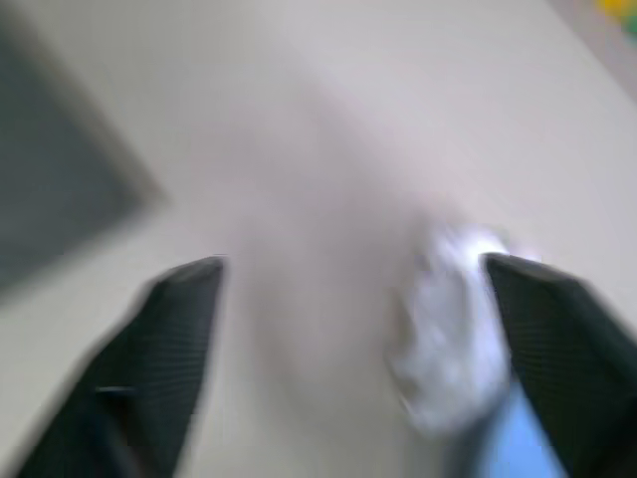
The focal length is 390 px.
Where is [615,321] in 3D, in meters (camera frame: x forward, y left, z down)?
(0.065, -0.050, 0.014)

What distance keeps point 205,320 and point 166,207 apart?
85 millimetres

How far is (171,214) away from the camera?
0.158 metres

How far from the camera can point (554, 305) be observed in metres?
0.071

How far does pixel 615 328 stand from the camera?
0.064 meters

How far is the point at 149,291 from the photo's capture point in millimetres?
78

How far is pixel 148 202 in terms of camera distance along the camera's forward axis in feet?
0.516

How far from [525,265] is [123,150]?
0.153 m

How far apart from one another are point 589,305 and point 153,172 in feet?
0.509

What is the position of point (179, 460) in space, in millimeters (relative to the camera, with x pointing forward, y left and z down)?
(71, 25, 40)

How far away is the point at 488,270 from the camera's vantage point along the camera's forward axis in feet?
0.327

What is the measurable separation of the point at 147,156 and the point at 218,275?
93mm

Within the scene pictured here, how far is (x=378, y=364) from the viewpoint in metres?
0.168

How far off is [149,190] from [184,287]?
97 millimetres

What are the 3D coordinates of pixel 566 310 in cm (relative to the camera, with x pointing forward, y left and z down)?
(6.8, -4.4, 1.2)

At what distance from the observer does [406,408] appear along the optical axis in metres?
0.165

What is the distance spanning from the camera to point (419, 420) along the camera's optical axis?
165 mm
